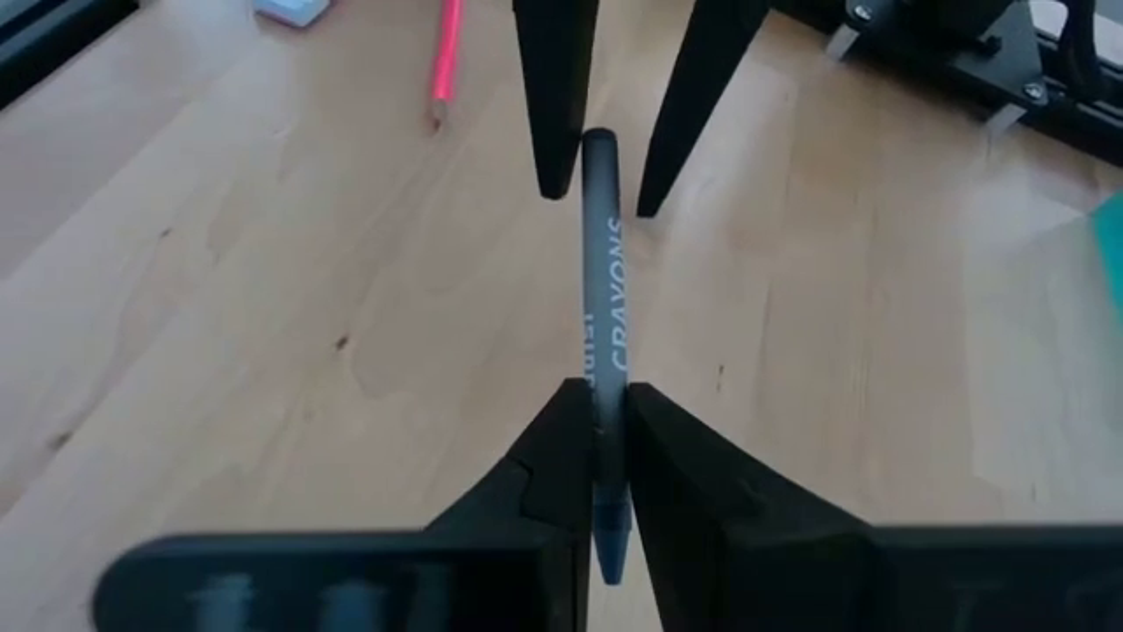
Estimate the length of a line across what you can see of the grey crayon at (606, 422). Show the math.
Actual size ≈ 8.4 cm
Endpoints: (601, 128), (610, 583)
Size in the image = √((610 − 601)² + (583 − 128)²) = 455 px
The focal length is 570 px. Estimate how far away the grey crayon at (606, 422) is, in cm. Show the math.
Distance from the camera = focal length × actual size / size in the image = 570 × 8.4 / 455 = 10.5 cm
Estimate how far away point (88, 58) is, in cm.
21.5
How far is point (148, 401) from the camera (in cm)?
16.5
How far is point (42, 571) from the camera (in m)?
0.141
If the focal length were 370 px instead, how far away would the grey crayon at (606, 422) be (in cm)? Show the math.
Distance from the camera = focal length × actual size / size in the image = 370 × 8.4 / 455 = 6.8 cm
